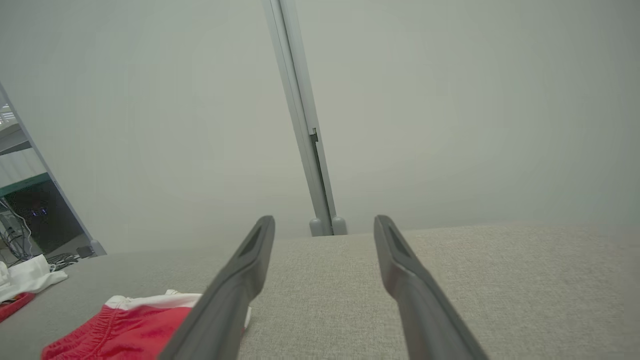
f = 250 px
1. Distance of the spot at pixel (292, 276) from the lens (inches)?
12.7 in from the camera.
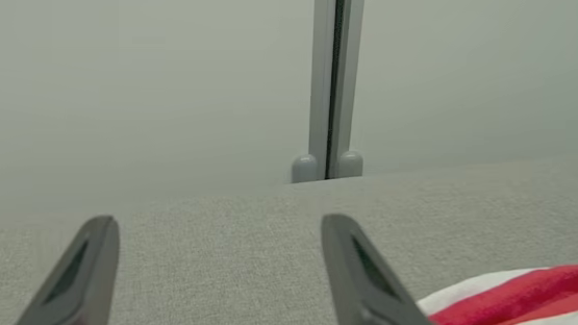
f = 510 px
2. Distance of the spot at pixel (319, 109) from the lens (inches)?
30.9 in from the camera.
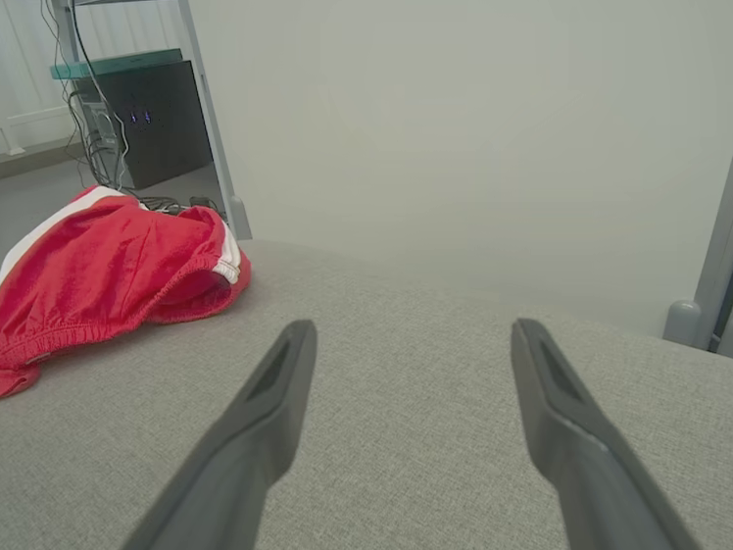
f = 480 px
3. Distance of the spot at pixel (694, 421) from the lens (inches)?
11.0 in from the camera.
